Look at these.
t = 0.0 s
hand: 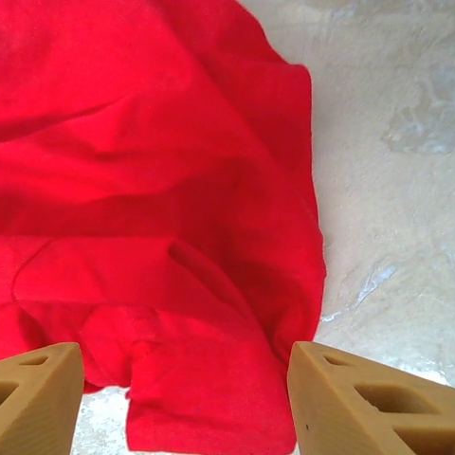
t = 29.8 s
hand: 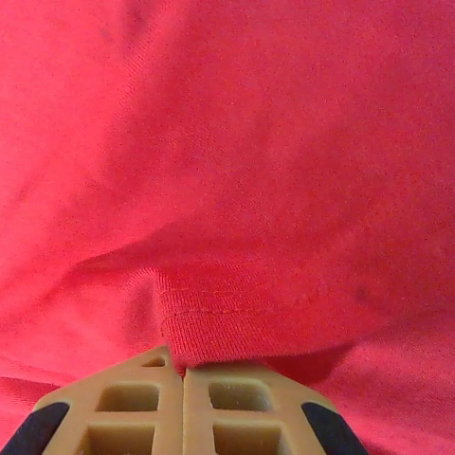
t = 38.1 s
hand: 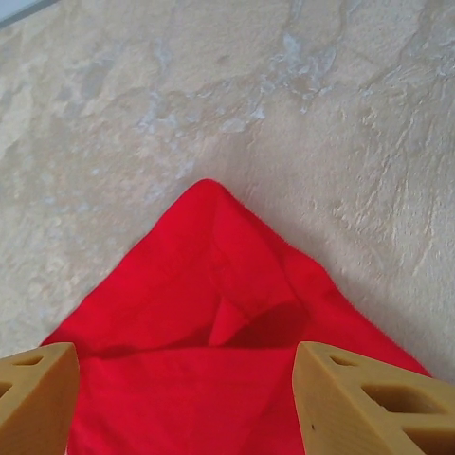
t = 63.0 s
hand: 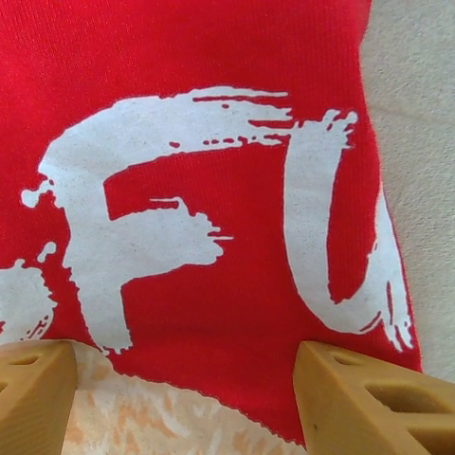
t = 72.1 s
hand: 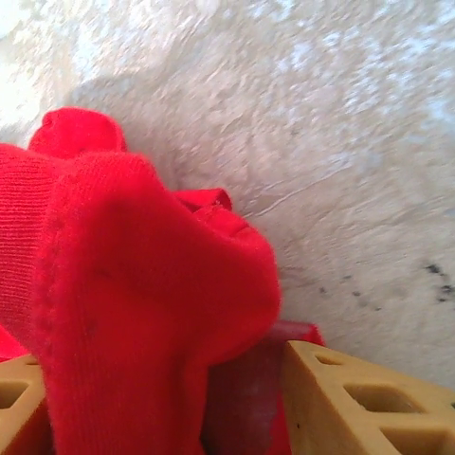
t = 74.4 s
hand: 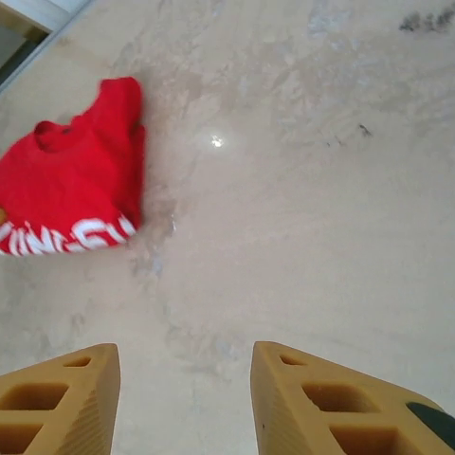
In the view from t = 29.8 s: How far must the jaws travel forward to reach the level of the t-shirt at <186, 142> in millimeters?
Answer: 33
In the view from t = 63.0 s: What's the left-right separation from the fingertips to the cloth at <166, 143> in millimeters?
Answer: left: 4
